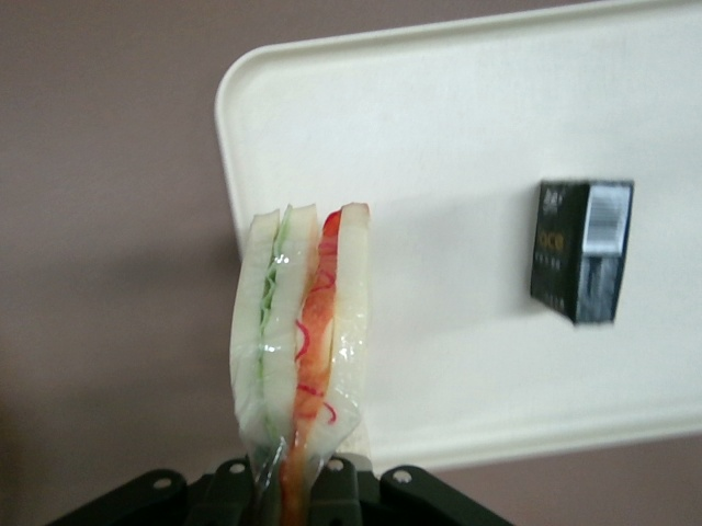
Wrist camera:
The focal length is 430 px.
Operator: What distance separates the sandwich seen at [302, 345] from the camera?
Robot: The scene depth at the sandwich seen at [302, 345] is 14.8 cm.
Operator: in the picture how much farther away point [661, 406] is than point [331, 225]
Robot: The depth gap between point [331, 225] and the farther point [661, 406] is 9.7 cm.
Operator: From this vantage point, how far off is point [501, 117]?
Robot: From where the picture was taken, point [501, 117] is about 24.6 cm away.
Operator: depth of point [224, 434]
Robot: Along the camera's viewing axis, point [224, 434] is 28.2 cm out.
Operator: Depth reading at point [546, 163]?
Robot: Point [546, 163] appears at a camera distance of 25.1 cm.
